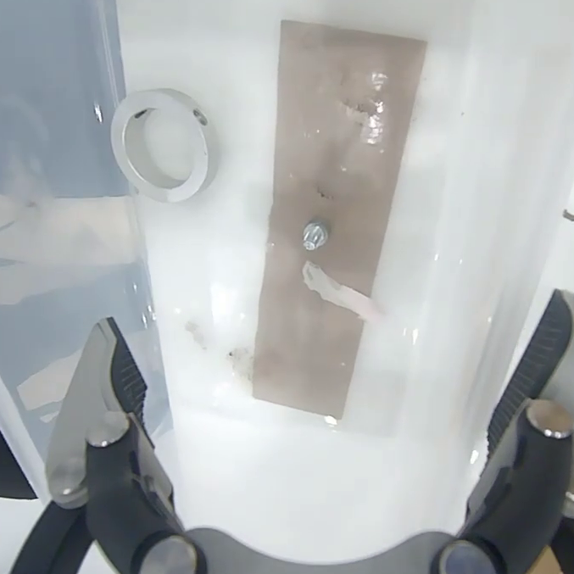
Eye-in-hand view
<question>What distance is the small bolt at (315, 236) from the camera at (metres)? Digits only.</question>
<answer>0.204</answer>
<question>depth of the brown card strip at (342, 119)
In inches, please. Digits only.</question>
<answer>6.9</answer>
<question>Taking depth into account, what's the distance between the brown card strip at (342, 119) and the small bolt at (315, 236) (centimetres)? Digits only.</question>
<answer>5.6</answer>
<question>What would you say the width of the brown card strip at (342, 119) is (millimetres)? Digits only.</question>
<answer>58</answer>
